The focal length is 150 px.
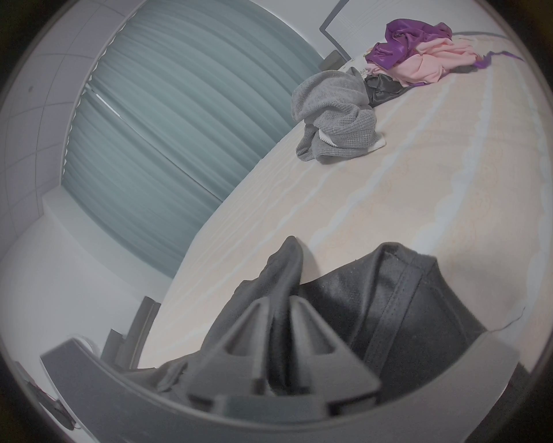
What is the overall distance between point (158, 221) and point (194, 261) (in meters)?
1.436

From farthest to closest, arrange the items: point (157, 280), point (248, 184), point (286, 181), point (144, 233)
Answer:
point (157, 280), point (144, 233), point (248, 184), point (286, 181)

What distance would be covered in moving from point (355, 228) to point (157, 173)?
69.59 inches

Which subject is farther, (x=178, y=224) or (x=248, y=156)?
(x=178, y=224)

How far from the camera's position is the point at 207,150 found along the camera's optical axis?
4.011 ft

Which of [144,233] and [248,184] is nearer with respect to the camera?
[248,184]

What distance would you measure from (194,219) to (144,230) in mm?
784

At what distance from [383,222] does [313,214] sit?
0.084 m

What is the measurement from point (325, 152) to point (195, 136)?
141.0 centimetres

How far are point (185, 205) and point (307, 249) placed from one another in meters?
1.659

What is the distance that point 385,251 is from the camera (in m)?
0.083

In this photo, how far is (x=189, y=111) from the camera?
1019 millimetres

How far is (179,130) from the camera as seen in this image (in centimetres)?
108.5

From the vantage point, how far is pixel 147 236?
1.573m

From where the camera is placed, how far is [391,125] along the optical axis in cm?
15.5

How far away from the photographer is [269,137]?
1.237 metres

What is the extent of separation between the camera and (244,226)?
334 mm

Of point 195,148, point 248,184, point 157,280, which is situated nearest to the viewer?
point 248,184

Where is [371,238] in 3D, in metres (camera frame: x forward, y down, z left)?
(0.100, 0.012, -0.072)

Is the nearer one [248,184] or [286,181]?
[286,181]

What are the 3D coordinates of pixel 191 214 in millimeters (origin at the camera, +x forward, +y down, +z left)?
(1509, -82, 928)

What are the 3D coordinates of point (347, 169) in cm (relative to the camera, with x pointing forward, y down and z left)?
(17.3, -6.6, -9.1)

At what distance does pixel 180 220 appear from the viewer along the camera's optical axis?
4.990 feet
